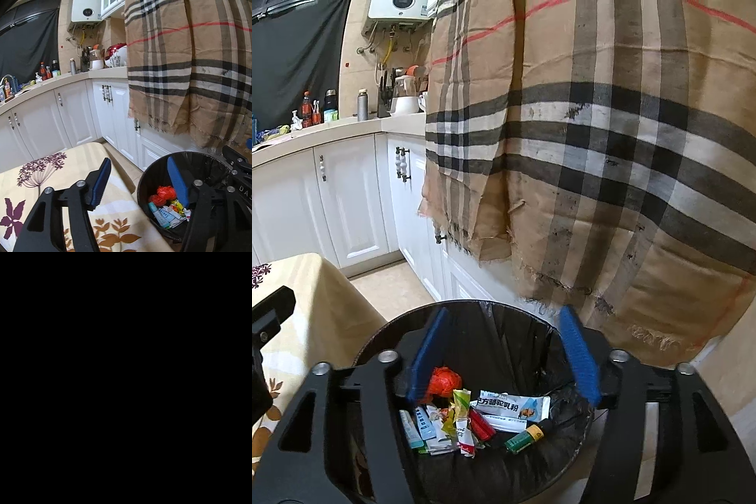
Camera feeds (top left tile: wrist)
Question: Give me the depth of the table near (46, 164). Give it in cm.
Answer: 23.6 centimeters

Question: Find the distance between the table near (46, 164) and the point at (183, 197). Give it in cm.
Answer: 29.8 centimeters

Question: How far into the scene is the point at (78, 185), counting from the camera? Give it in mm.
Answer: 72 millimeters

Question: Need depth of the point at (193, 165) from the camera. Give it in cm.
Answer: 32.0 centimeters

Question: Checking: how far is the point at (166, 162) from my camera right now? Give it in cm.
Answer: 32.6 centimeters

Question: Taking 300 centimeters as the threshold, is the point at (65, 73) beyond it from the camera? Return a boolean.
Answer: false

